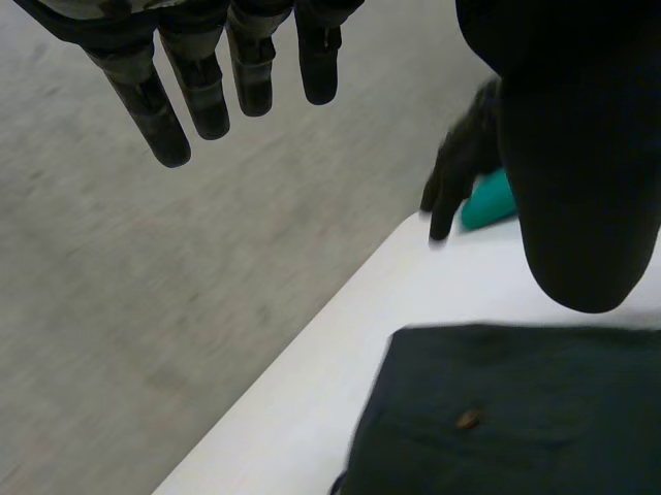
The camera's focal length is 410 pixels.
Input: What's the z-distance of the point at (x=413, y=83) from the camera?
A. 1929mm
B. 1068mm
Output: B
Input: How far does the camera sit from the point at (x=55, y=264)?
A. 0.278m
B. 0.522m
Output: B
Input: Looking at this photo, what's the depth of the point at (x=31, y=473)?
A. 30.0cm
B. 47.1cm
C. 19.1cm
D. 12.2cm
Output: B
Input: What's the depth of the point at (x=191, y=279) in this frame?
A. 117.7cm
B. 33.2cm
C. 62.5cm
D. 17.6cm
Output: C
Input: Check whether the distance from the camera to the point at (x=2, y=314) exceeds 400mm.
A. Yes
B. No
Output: A
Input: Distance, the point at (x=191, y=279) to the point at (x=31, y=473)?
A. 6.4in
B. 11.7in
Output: B
